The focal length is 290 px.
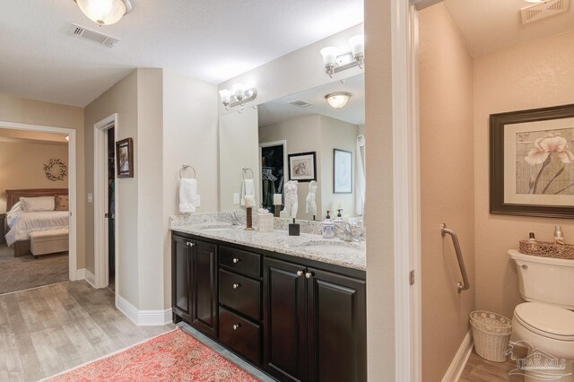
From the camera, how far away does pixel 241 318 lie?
204cm

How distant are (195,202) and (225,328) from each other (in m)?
1.27

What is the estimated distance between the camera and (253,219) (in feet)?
9.25

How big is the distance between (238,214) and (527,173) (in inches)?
99.5

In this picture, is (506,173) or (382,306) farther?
(506,173)

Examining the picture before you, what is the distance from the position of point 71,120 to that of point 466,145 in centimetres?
481

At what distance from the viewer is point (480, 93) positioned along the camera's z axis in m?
2.39

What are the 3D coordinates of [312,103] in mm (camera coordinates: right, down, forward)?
(211, -721, 2367)

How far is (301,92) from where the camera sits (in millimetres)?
2395

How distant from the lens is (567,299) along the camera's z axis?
6.26 ft

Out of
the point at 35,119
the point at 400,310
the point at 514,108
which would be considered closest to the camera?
the point at 400,310

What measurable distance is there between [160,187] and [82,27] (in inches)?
53.6

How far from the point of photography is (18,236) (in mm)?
5273

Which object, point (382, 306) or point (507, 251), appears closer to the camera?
point (382, 306)

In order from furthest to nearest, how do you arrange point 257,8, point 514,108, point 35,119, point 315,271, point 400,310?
point 35,119 > point 514,108 > point 257,8 > point 315,271 > point 400,310

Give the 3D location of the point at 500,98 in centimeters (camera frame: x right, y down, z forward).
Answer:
(171, -74, 230)

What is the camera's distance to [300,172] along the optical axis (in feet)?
7.99

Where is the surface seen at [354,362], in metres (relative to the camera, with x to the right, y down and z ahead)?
(0.33, 0.84, 1.41)

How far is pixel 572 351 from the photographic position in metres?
1.56

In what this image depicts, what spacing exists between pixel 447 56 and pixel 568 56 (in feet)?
3.33

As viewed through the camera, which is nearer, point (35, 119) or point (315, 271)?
point (315, 271)

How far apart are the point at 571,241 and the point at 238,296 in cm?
240

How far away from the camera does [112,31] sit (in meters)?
2.12
